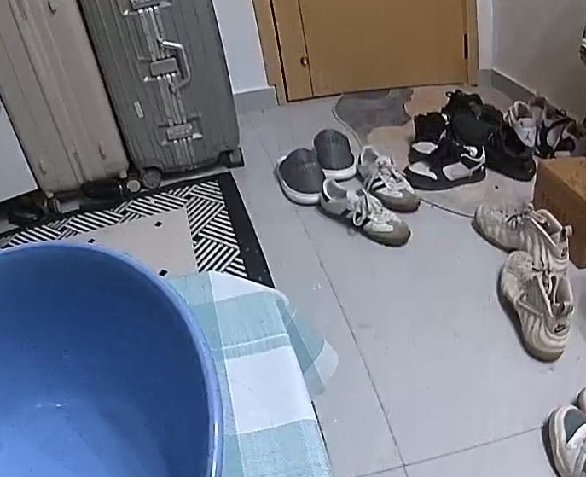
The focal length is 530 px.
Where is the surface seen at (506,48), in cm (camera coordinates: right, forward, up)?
(106.2, 229.9, 97.1)

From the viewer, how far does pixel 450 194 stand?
1.564 meters

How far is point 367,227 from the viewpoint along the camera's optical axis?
4.611 ft

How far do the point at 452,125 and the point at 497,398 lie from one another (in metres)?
1.045

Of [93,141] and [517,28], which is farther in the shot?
[517,28]

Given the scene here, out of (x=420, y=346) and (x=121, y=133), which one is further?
(x=121, y=133)

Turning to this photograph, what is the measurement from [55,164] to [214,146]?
1.799 ft

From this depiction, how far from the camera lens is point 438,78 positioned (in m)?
2.452

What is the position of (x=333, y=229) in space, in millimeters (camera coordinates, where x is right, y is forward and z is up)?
(115, 1465, 26)

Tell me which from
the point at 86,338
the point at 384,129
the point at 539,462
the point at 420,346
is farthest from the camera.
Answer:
the point at 384,129

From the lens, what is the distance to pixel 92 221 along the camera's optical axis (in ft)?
5.343

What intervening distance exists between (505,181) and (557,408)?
0.881 meters

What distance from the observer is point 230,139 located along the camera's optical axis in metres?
1.781

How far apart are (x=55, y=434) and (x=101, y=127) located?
1.599 metres

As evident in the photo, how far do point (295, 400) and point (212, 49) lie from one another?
56.02 inches

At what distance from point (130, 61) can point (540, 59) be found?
170.4cm

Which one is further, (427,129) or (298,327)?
(427,129)

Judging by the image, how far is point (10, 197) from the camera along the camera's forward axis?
1675 mm

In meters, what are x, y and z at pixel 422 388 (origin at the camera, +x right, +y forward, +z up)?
(0.269, 1.004, -0.288)

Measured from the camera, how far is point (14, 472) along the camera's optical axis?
7.35 inches

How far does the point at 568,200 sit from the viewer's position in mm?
1281

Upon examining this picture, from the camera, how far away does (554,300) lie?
3.326ft

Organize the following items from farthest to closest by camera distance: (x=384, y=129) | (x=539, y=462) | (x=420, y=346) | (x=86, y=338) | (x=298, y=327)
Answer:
(x=384, y=129), (x=420, y=346), (x=539, y=462), (x=298, y=327), (x=86, y=338)
